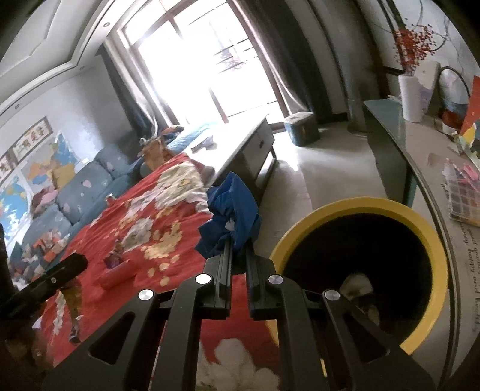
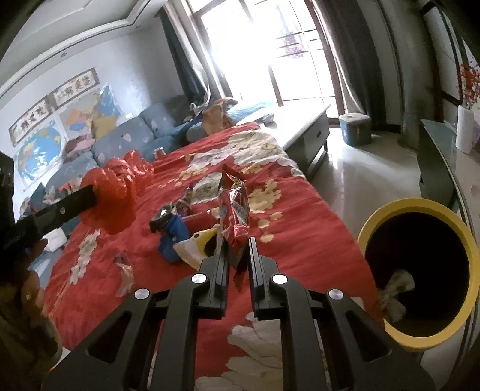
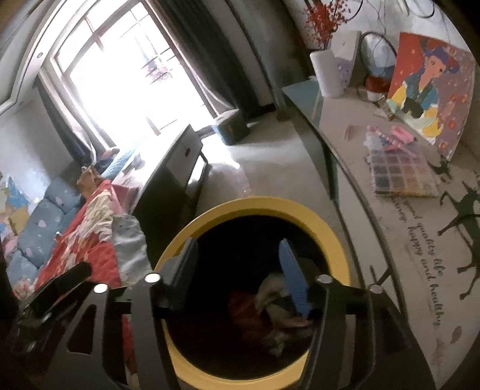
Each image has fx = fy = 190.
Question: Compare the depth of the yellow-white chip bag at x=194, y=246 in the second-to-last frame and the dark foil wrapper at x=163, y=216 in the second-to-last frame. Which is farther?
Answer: The dark foil wrapper.

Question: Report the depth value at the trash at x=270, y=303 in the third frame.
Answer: Somewhere near 13.0 inches.

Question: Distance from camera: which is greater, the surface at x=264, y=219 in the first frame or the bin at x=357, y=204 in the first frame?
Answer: The surface at x=264, y=219 in the first frame is farther.

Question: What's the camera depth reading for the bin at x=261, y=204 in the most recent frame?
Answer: I'd estimate 10.4 inches.

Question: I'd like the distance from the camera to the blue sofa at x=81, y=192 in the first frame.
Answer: 74.2 inches or so.

